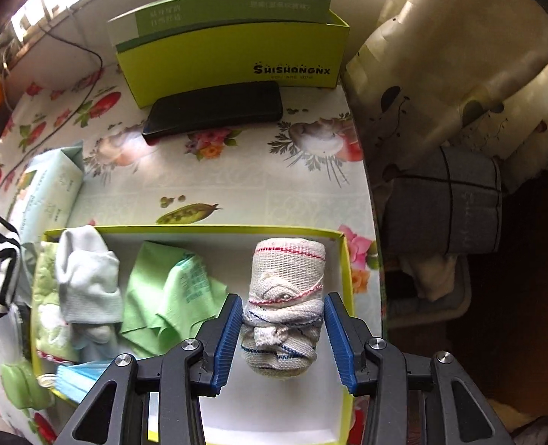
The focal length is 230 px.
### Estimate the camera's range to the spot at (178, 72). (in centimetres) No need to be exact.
The camera is 22 centimetres from the spot at (178, 72).

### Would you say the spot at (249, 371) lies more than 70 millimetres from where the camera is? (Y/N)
Y

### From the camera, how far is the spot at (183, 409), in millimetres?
About 45 millimetres from the camera.

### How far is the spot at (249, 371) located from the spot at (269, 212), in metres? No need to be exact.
0.12 metres

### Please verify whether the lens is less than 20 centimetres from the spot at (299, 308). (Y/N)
Y

